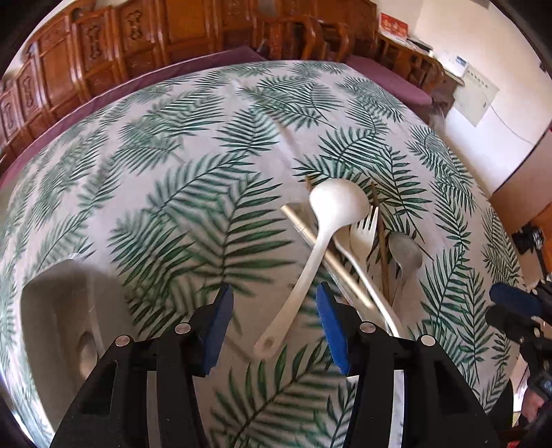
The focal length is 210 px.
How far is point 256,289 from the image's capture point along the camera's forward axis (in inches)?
6.33

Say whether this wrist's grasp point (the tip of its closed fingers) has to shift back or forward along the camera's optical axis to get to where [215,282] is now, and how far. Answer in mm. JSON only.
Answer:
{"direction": "forward", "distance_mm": 30}

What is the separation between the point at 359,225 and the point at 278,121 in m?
0.179

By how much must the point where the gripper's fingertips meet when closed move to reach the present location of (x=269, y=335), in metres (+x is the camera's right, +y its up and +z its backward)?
(-0.004, -0.041, -0.015)

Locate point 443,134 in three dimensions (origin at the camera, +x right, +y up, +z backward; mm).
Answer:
(1327, 789, -1142)

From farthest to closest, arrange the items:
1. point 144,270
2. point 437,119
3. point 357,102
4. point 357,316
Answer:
point 437,119 → point 357,102 → point 144,270 → point 357,316

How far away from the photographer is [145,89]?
312 mm

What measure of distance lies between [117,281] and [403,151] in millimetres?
392

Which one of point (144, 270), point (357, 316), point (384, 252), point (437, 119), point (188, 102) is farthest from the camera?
point (437, 119)

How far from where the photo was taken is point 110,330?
12.7cm

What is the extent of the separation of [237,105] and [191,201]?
0.188 metres

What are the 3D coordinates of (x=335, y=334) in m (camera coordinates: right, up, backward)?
(0.026, -0.043, -0.082)

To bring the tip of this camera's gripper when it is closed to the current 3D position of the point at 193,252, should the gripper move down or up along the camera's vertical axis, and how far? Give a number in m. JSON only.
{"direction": "up", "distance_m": 0.020}

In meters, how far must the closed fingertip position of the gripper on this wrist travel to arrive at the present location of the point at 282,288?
0.034

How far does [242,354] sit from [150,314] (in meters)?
0.081

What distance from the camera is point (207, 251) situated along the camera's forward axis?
172mm

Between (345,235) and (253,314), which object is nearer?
(253,314)

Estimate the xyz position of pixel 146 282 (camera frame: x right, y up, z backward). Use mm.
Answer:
(-111, -41, -154)

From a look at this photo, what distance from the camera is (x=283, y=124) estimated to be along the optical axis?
25.7 cm

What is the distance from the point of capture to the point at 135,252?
164mm

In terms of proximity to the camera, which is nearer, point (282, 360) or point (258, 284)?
point (282, 360)

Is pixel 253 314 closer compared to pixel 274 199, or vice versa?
pixel 253 314

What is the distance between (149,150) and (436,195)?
0.390 m

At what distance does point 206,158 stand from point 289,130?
0.113 meters

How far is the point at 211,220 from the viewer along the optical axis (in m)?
0.184

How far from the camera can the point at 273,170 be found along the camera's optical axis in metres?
0.217

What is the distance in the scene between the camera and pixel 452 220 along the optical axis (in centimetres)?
21.3
